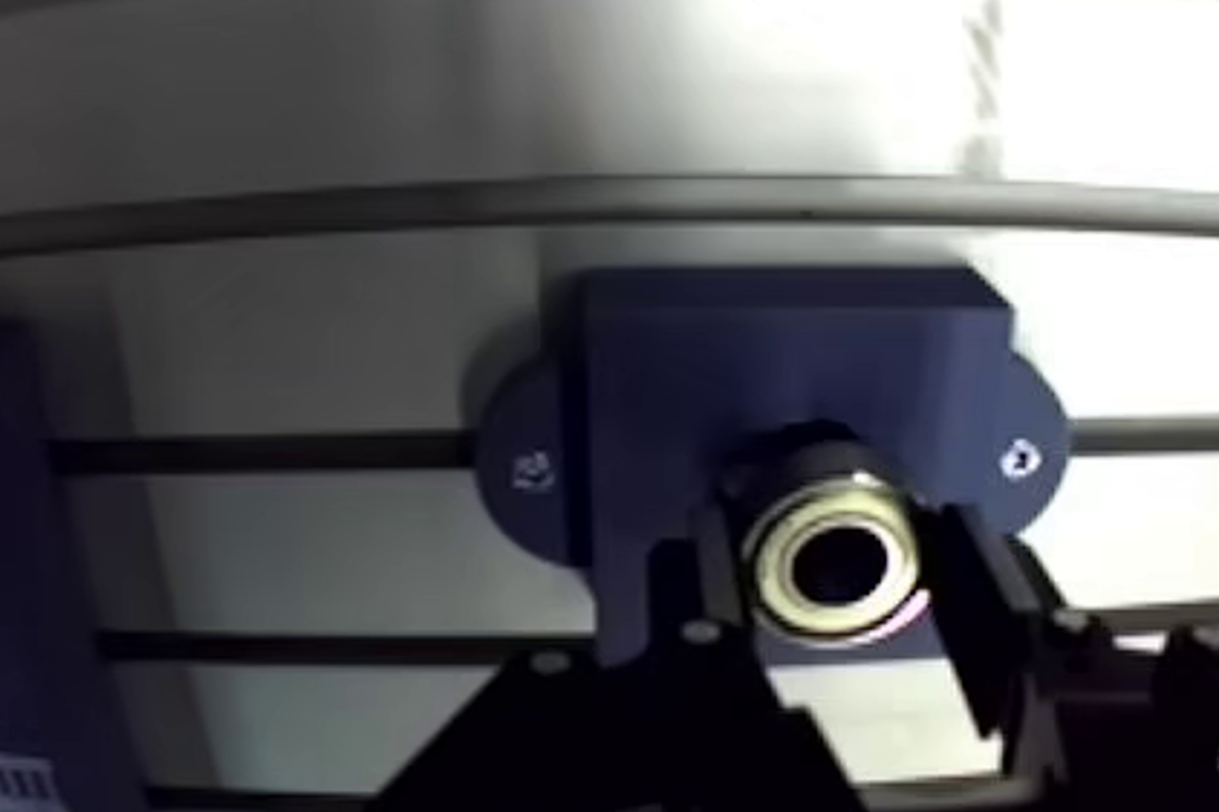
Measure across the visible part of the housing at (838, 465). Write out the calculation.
Actual size: about 11.8 cm
Edges: (475, 465), (1064, 465)
Apparent size = 1064 - 475 = 589 px
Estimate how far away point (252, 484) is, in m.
0.223
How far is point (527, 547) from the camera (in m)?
0.220
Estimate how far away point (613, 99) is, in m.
0.190
